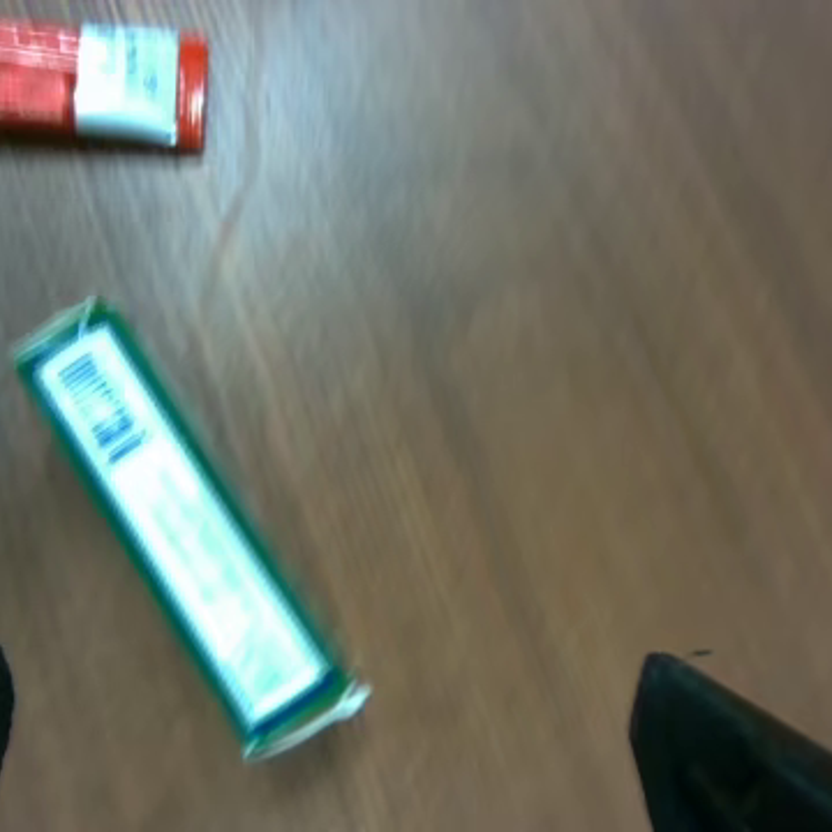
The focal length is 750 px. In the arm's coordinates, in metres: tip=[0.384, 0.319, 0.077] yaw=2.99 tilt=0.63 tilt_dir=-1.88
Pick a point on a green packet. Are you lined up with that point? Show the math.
Green packet: at (285, 685)
Spot straight below the gripper: (290, 643)
Gap right in the picture: about -0.001 m
Gap up in the picture: about -0.007 m
Picture right, in the arm's axes = (cos(yaw), sin(yaw)) = (cos(2.99), sin(2.99)) = (-0.989, 0.151)
Picture up, in the arm's axes = (-sin(yaw), cos(yaw)) = (-0.151, -0.989)
Move = gap right * picture right + gap up * picture up = -0.001 * (-0.989, 0.151) + (-0.007) * (-0.151, -0.989) = (0.002, 0.007) m
New position = tip + move = (0.384, 0.319) + (0.002, 0.007) = (0.386, 0.326) m
Length of the move = sqrt(0.002^2 + 0.007^2) = 0.007 m
Lined up (within 0.02 m)? 0.007 < 0.02, so yes
